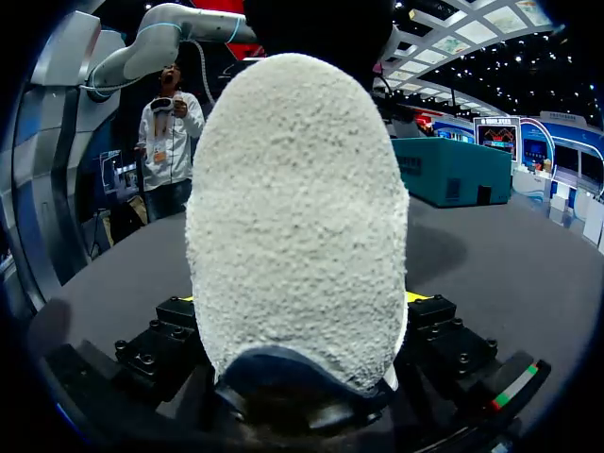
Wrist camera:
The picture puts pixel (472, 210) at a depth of 31 centimeters.
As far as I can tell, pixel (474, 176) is 32 centimeters from the camera.
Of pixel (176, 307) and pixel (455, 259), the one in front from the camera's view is pixel (176, 307).
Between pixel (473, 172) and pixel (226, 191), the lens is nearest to pixel (226, 191).
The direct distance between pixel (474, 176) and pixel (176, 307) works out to 51 centimeters.
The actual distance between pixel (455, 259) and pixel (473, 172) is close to 28 centimeters.
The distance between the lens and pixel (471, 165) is 31 centimeters.
